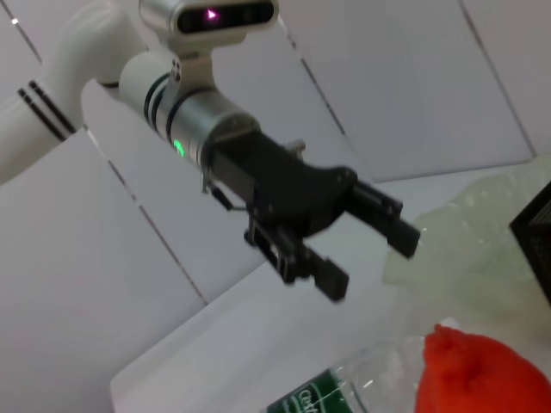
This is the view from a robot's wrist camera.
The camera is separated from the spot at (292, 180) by 14 inches.
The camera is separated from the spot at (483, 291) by 18 inches.
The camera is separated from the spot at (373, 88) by 35 inches.
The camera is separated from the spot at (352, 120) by 39 inches.
